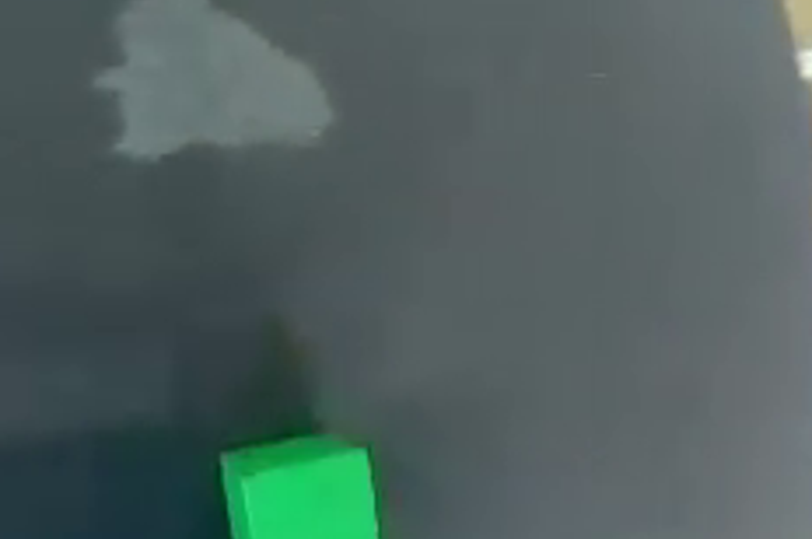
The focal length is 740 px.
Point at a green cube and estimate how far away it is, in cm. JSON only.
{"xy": [302, 495], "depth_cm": 15.4}
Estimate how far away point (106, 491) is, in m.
0.167
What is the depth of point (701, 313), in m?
0.224
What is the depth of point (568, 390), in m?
0.208
